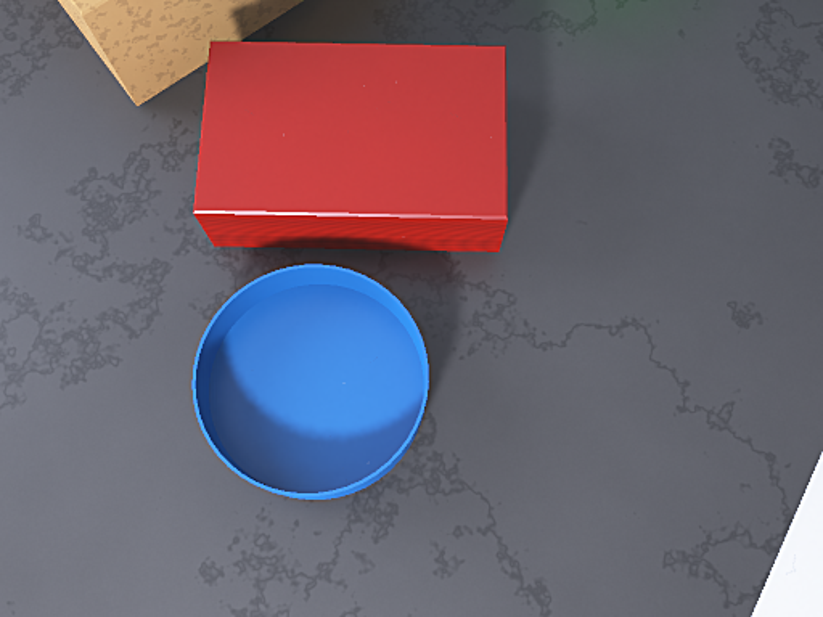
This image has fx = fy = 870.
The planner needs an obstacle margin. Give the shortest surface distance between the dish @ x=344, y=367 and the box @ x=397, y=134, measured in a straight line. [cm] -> 1.4 cm
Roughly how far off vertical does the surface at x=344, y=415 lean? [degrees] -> 90 degrees
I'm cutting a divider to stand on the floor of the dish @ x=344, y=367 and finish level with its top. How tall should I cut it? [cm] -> 1.8 cm
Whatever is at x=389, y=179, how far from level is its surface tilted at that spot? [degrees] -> 0 degrees
